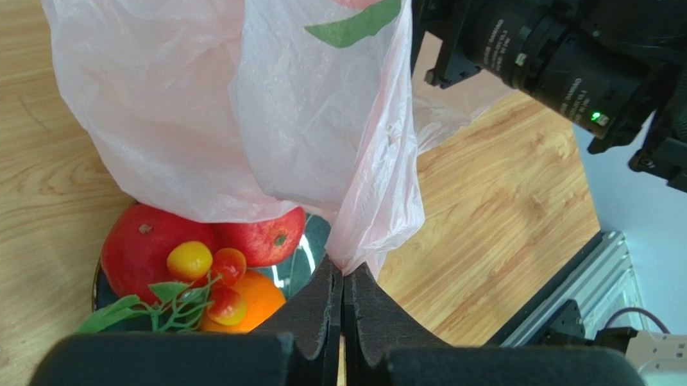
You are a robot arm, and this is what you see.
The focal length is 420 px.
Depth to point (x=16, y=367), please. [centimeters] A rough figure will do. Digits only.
28
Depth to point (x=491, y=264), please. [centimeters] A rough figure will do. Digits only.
56
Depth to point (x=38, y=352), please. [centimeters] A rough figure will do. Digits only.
29
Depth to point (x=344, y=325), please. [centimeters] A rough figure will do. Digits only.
9
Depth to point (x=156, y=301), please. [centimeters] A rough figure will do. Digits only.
25
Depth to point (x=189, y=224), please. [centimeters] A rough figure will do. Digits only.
28
